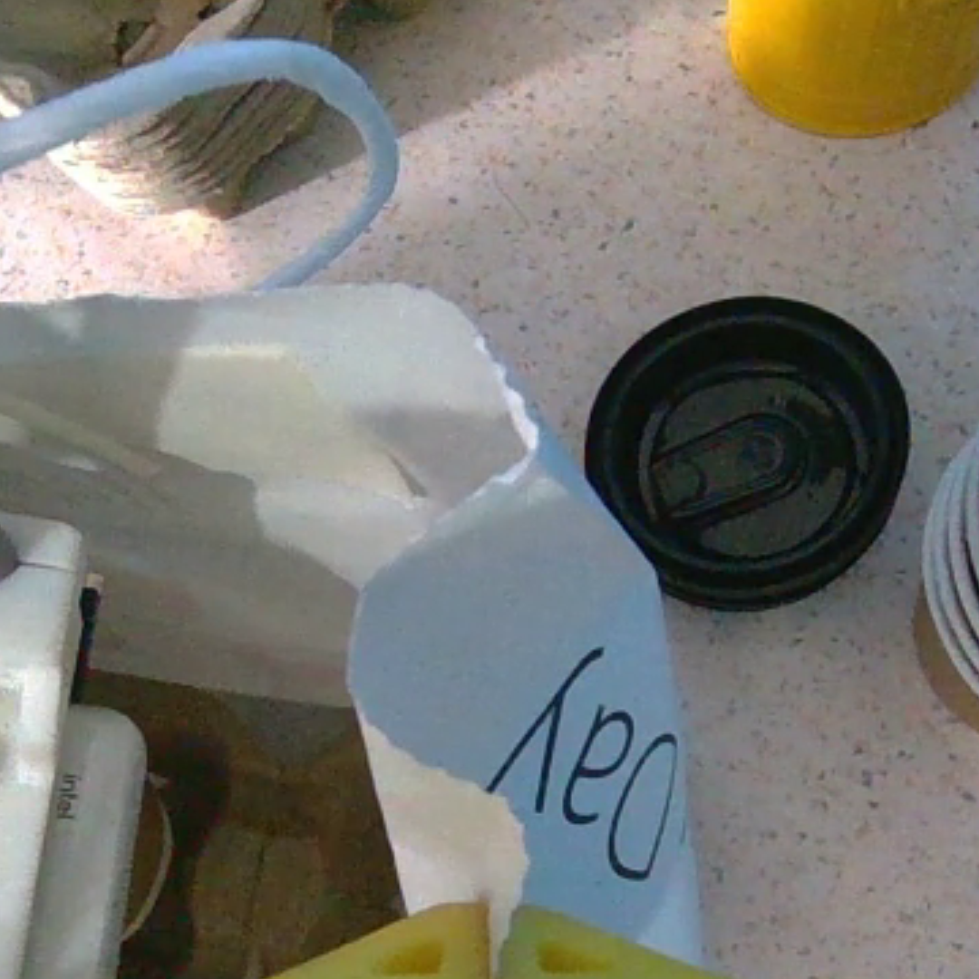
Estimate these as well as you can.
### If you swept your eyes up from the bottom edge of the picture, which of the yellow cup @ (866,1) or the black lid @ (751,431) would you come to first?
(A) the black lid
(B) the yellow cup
A

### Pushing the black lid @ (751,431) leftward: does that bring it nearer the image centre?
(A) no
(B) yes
B

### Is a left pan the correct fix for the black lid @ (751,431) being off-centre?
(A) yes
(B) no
B

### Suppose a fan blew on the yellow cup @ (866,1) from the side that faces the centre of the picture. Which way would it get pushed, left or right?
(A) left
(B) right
B

